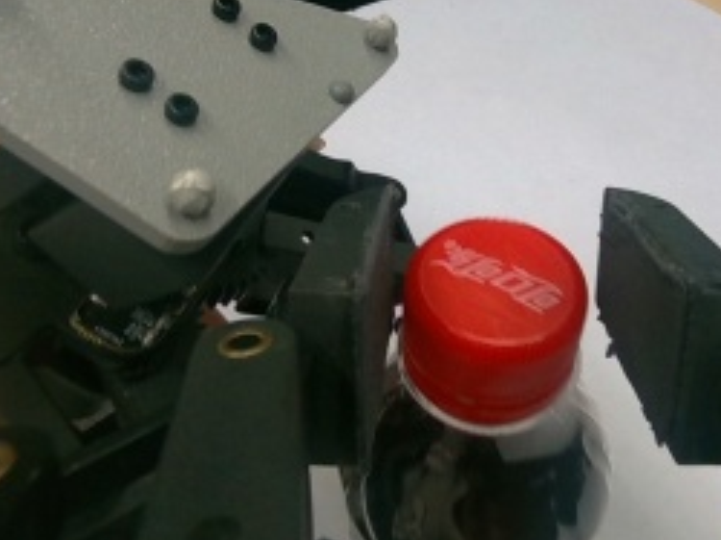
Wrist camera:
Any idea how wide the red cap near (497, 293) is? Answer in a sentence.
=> The physical width of the red cap near (497, 293) comes out to 2.5 centimetres.
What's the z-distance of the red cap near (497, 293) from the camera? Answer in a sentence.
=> The camera's distance to the red cap near (497, 293) comes out to 8.4 centimetres.
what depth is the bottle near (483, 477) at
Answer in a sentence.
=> The bottle near (483, 477) has a depth from the camera of 11.9 centimetres.
